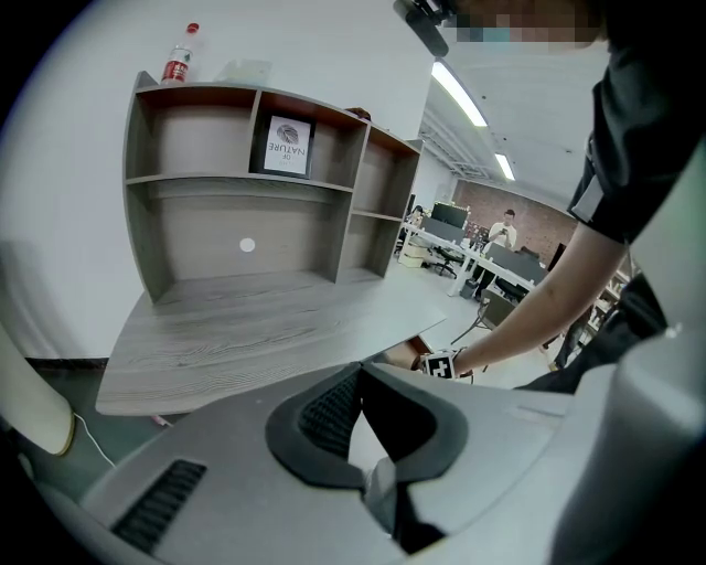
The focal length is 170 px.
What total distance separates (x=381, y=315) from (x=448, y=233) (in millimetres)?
2432

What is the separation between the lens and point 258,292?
0.489m

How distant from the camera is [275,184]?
0.456 m

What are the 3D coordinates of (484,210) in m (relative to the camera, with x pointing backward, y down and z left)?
(-3.555, -1.910, -3.405)

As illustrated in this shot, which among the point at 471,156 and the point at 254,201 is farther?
the point at 471,156

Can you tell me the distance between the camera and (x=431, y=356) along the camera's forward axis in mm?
361

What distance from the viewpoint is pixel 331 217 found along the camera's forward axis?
60.4 centimetres

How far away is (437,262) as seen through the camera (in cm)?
346.4

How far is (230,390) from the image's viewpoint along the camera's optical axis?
22.6 centimetres

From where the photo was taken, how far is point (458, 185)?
4.004m

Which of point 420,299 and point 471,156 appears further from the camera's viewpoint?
point 471,156

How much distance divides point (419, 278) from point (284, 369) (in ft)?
9.178

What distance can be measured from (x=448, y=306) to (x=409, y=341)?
6.166ft

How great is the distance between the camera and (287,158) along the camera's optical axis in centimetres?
41.0

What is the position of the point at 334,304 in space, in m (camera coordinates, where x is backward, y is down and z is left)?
(-0.530, 0.070, 0.068)

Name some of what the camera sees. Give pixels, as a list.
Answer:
- bottle (175, 62)

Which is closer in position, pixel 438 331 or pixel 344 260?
pixel 344 260

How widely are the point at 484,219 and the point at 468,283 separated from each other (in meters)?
2.555
